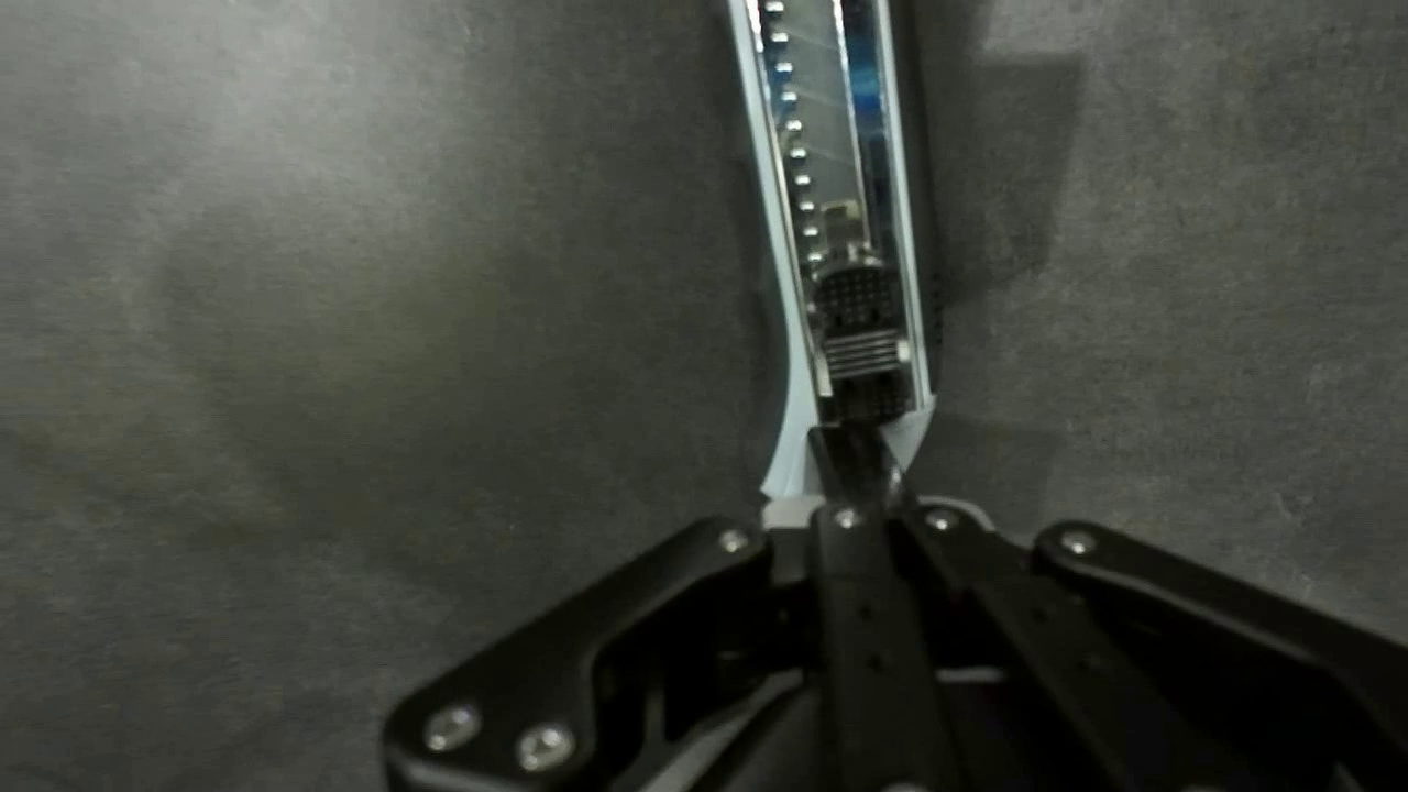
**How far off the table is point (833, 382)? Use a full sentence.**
Relative to the table, the height of point (833, 382) is 0.023 m.

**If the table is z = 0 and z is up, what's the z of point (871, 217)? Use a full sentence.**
Relative to the table, the height of point (871, 217) is 0.019 m.

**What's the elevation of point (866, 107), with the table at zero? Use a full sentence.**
Measured up from the table, point (866, 107) is at 0.017 m.

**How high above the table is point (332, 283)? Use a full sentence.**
Relative to the table, the height of point (332, 283) is 0.000 m.

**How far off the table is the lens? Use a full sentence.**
The camera is 0.171 m above the table.

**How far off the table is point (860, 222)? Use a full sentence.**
Relative to the table, the height of point (860, 222) is 0.019 m.

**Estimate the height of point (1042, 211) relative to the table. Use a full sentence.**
Measured up from the table, point (1042, 211) is at 0.000 m.

